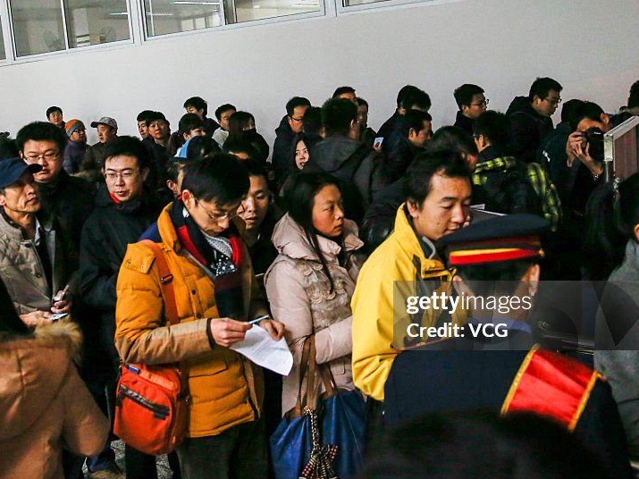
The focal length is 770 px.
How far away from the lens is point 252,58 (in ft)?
30.0

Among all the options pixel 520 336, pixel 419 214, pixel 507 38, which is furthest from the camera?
pixel 507 38

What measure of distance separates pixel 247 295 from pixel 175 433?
523 mm

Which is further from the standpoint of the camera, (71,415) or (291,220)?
(291,220)

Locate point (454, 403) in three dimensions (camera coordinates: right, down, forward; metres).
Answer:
(0.28, 0.35, 1.63)

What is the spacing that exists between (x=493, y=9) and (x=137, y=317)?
595 centimetres

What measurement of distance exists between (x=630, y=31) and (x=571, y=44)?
1.67ft

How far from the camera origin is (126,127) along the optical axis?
1062 centimetres

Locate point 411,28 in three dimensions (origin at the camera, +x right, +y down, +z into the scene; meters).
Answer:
(0.95, -2.19, 7.88)

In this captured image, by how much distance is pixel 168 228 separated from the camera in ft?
8.31

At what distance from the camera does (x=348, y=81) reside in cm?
839

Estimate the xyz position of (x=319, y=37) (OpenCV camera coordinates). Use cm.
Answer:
(0, -226, 853)

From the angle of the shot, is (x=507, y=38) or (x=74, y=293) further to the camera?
(x=507, y=38)

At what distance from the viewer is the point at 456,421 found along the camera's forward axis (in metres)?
0.82

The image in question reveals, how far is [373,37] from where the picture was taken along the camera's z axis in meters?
8.13

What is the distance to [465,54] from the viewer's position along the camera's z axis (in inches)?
298

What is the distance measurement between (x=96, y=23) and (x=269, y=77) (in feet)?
11.0

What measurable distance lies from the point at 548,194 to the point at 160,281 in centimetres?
229

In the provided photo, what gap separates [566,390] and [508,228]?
19.3 inches

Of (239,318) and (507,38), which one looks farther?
(507,38)

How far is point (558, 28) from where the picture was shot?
7014 mm

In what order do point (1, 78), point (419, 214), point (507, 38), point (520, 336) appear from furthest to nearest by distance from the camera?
point (1, 78), point (507, 38), point (419, 214), point (520, 336)

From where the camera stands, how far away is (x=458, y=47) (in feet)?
25.0
